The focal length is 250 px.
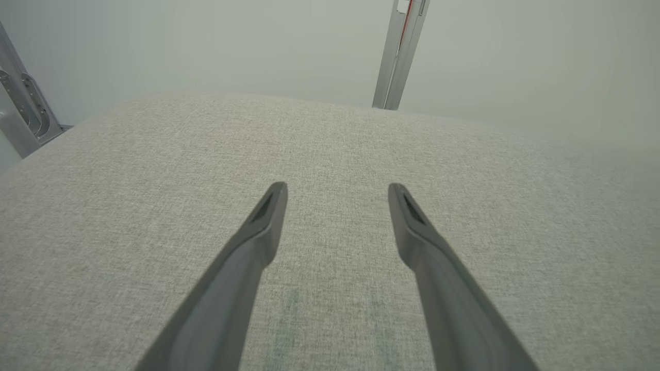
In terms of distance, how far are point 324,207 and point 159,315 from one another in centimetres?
12.3

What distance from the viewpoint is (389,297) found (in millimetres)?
151

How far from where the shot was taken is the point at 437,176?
0.798ft

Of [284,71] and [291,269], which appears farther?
[284,71]

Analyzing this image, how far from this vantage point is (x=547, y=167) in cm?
28.1

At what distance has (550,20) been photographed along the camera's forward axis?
52.8 centimetres

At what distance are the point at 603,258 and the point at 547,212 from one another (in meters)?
0.051

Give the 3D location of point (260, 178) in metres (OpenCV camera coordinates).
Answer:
(-0.060, 0.001, 0.220)

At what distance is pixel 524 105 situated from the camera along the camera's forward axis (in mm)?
651

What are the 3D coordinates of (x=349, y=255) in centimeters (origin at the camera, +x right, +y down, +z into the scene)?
(1.4, 5.3, 17.0)

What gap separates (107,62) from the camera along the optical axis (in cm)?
64.0

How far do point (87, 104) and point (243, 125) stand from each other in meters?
0.768

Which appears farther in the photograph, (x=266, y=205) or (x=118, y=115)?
(x=118, y=115)

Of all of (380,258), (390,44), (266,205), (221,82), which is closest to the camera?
(266,205)

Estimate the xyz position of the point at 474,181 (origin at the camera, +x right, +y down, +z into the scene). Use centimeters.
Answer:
(14.2, 0.5, 24.4)

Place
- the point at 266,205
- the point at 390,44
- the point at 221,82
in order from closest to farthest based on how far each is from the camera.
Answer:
the point at 266,205, the point at 390,44, the point at 221,82

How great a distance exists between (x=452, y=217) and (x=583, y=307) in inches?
3.86

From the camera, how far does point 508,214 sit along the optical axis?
212 mm

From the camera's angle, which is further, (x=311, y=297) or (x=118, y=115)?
(x=118, y=115)

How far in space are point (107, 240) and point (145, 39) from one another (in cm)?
65.9

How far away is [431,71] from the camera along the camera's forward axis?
0.618 meters

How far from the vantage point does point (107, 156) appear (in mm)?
234

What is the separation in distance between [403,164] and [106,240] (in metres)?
0.249
